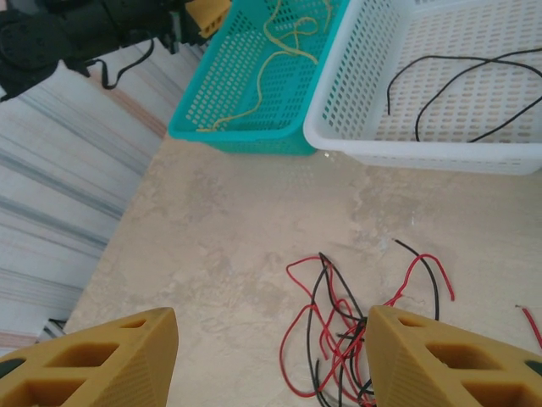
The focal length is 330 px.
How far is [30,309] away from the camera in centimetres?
64.7

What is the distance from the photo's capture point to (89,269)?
0.725m

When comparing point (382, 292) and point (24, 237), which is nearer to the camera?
point (382, 292)

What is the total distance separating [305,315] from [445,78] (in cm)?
35.8

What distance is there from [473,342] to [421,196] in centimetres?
35.4

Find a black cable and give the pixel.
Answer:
[455, 79]

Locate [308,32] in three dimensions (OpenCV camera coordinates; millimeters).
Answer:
(75, -318, 625)

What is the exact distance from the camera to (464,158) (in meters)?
0.285

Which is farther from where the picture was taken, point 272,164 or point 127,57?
point 127,57

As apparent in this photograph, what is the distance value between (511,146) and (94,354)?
0.314 m

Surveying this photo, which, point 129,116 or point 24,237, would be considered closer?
point 24,237

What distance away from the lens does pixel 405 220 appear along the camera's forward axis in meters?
0.392

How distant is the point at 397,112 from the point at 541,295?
10.52 inches

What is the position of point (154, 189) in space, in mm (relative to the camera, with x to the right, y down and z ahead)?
(-235, -24, 683)

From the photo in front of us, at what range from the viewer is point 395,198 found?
1.346 ft

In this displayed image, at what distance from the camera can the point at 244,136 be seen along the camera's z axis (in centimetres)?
44.5

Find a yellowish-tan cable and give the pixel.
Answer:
(260, 79)

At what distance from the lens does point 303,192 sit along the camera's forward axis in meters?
0.485

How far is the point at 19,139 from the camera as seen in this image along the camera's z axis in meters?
0.598
